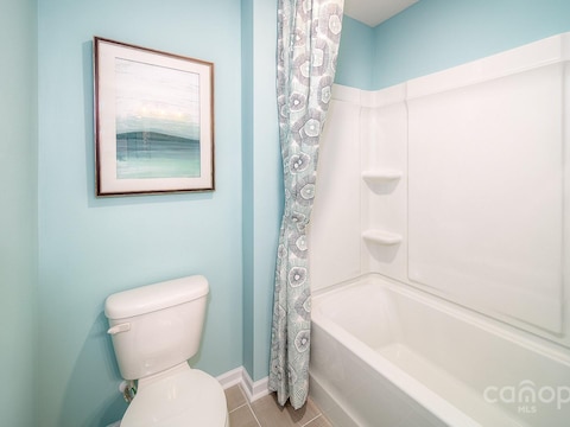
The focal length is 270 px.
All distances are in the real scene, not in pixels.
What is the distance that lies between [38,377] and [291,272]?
3.83 ft

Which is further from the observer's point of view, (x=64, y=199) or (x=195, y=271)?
(x=195, y=271)

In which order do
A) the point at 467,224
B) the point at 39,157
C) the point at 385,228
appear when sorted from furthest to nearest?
1. the point at 385,228
2. the point at 467,224
3. the point at 39,157

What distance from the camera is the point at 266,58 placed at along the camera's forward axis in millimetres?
1549

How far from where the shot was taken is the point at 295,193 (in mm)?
1433

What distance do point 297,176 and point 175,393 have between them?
44.0 inches

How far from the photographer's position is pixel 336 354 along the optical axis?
1381 millimetres

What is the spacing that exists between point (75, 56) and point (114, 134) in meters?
0.35

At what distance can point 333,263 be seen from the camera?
1.96 meters

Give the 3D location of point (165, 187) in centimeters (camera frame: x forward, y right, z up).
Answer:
(147, -60, 13)

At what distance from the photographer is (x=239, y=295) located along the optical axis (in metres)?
1.75

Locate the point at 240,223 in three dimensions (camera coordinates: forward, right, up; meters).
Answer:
(1.73, -0.26, -0.06)

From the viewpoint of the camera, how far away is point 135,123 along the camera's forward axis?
1374 mm

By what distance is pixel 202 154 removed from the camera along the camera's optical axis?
1.54m

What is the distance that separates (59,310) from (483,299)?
2.14 m

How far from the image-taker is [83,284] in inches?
53.5

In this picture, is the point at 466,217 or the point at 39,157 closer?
the point at 39,157

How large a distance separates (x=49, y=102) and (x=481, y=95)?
2081 millimetres

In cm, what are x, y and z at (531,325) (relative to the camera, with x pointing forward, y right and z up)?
(123, 126, -57)

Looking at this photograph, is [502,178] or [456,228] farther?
[456,228]

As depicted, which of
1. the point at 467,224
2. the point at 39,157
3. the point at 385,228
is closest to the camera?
the point at 39,157

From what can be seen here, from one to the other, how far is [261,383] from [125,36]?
2.01 m

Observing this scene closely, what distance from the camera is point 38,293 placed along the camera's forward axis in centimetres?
127
